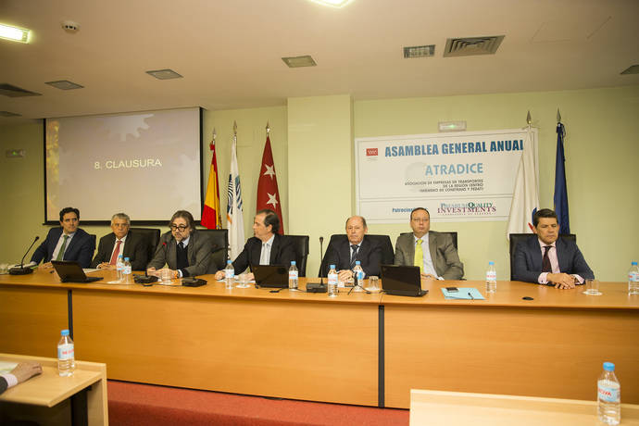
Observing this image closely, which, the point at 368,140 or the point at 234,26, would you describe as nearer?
the point at 234,26

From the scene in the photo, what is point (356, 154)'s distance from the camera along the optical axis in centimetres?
493

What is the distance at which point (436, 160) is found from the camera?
4758 millimetres

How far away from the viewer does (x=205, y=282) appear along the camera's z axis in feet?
9.44

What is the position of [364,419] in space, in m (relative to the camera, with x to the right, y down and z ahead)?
(0.26, 1.20, 2.23)

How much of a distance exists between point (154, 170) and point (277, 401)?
4011 mm

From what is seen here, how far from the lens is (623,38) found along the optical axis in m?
3.20

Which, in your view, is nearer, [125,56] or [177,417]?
[177,417]

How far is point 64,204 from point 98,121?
1.34 metres

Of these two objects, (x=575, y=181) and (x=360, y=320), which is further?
(x=575, y=181)

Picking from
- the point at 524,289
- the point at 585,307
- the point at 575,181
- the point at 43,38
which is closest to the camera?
the point at 585,307

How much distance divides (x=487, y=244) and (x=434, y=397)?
382cm

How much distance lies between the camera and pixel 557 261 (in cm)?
301

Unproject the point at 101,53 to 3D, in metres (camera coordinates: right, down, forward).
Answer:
(-1.96, -1.43, 3.44)

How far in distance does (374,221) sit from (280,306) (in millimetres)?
2670

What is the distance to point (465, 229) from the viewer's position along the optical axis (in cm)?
473

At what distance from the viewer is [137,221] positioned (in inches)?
215

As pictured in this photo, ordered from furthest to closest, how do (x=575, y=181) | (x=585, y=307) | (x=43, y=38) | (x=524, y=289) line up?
(x=575, y=181)
(x=43, y=38)
(x=524, y=289)
(x=585, y=307)

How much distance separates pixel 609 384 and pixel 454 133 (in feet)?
12.9

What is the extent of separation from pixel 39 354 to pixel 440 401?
3.03 m

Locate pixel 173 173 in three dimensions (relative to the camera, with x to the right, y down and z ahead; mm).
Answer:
(-2022, -546, 5324)

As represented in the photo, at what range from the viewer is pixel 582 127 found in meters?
4.50

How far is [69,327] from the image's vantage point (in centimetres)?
287
